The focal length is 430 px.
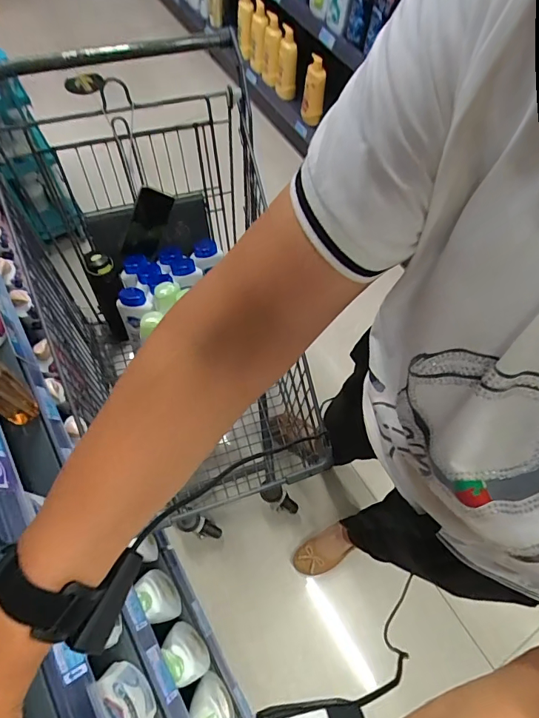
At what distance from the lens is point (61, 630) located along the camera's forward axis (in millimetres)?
261

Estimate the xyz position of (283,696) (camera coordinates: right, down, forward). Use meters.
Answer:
(0.033, 0.773, 0.982)

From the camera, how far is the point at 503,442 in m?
0.267

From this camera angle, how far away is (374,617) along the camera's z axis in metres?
1.122

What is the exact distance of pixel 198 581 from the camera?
110.8cm

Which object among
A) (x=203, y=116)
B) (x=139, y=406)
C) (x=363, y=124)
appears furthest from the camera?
(x=203, y=116)

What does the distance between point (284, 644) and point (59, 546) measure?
1.019m

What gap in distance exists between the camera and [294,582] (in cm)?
116.8

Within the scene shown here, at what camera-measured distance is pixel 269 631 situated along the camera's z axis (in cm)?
108.4

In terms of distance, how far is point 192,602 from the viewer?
3.358ft

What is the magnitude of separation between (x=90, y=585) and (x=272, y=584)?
3.299ft

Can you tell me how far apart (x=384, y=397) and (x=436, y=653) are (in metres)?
0.983

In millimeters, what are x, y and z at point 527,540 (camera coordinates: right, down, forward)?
(153, 108, 254)

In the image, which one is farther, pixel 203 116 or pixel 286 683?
pixel 286 683

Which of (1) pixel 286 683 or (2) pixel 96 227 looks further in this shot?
(1) pixel 286 683

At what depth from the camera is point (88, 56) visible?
0.766m

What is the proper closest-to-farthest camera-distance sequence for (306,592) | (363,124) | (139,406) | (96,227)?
(363,124) → (139,406) → (96,227) → (306,592)

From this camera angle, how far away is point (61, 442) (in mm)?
851

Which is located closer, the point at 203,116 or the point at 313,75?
the point at 203,116

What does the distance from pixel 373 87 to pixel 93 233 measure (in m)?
0.848

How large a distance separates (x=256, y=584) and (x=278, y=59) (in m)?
1.818

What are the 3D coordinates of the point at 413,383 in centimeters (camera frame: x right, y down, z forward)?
(10.7, 1.8, 32.0)

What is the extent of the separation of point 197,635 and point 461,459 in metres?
0.910
